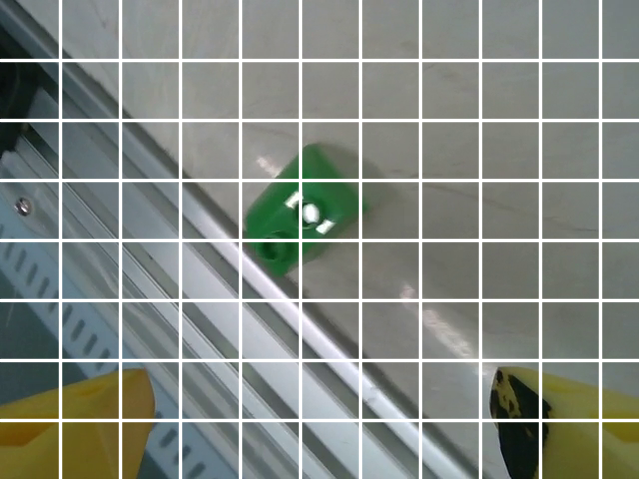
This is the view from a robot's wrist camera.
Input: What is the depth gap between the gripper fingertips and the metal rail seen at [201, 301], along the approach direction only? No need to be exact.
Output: 7 centimetres
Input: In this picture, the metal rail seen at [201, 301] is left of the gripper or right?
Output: left
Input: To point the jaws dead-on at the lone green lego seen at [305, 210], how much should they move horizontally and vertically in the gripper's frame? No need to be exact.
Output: 0 centimetres left / 3 centimetres up
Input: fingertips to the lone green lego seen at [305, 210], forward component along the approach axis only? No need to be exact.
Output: 5 centimetres
